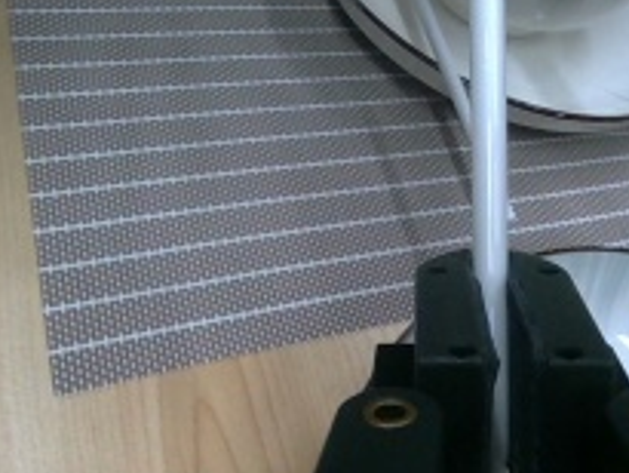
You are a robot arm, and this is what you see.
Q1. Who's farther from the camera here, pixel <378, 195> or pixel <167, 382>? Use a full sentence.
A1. When pixel <378, 195> and pixel <167, 382> are compared by camera distance, the farther is pixel <378, 195>.

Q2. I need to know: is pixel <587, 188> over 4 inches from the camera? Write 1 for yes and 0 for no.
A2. 1

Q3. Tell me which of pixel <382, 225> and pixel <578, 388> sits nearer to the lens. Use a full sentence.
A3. Checking pixel <382, 225> against pixel <578, 388>, the one with less depth is pixel <578, 388>.

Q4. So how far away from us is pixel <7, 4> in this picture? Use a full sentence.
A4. Pixel <7, 4> is at a depth of 9.9 inches.

